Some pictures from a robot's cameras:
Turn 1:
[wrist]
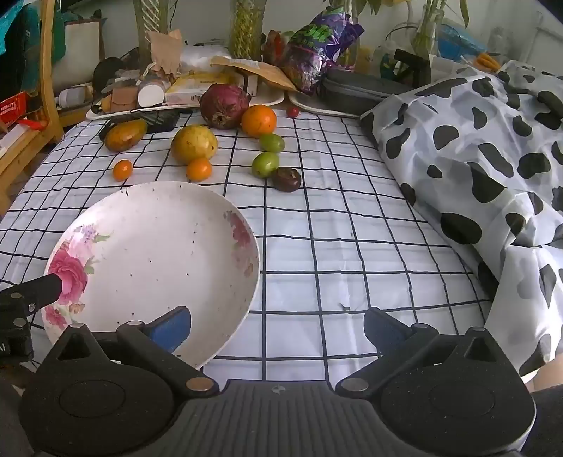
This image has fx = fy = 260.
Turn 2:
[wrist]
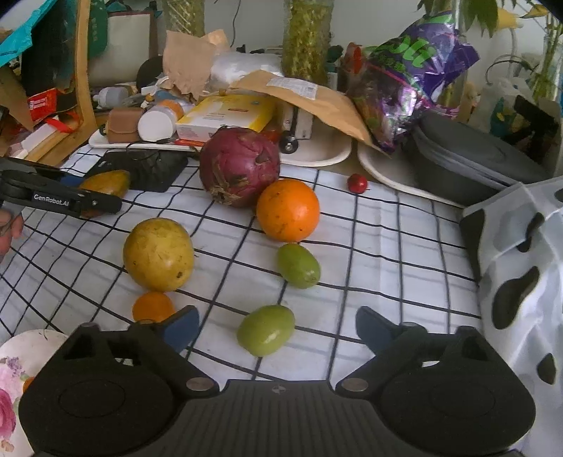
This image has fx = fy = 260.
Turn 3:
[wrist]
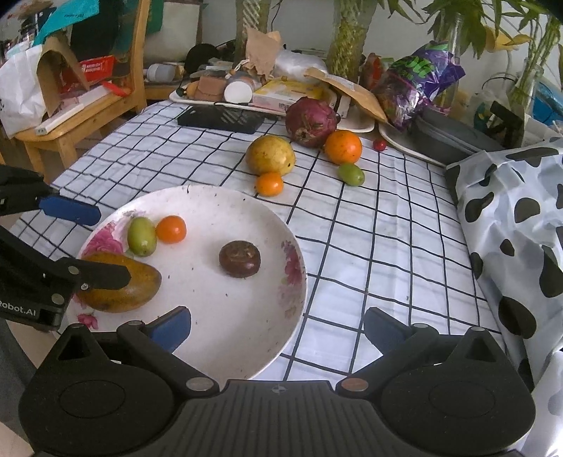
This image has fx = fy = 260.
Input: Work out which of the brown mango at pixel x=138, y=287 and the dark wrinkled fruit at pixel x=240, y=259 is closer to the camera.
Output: I'd say the brown mango.
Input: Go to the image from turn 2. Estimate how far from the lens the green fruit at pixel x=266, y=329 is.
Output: 152 millimeters from the camera.
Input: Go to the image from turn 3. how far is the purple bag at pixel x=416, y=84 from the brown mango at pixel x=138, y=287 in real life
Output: About 523 millimeters apart.
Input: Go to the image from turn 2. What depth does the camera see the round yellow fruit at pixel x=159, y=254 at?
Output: Depth: 163 millimeters.
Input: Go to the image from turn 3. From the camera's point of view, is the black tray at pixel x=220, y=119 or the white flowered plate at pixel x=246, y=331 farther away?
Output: The black tray sits farther back.
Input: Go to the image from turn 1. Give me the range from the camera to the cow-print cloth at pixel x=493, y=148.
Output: Somewhere near 312 millimeters.
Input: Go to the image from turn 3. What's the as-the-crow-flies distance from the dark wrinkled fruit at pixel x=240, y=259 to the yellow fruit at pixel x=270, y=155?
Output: Straight line: 138 millimeters.
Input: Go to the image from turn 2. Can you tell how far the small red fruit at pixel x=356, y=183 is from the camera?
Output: The camera is 269 millimeters from the small red fruit at pixel x=356, y=183.
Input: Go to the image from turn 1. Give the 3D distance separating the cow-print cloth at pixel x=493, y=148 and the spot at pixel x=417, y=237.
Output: About 237 millimeters.
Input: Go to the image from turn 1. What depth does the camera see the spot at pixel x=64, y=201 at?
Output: Looks like 270 millimeters.
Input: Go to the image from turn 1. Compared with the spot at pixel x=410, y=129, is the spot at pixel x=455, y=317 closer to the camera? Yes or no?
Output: yes
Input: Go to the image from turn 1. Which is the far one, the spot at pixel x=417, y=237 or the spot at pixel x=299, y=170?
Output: The spot at pixel x=299, y=170 is the more distant one.
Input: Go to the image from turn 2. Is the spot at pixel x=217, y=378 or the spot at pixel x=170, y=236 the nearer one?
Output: That's the spot at pixel x=217, y=378.
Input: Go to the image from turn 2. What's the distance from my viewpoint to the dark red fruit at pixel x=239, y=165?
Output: Looks like 210 millimeters.
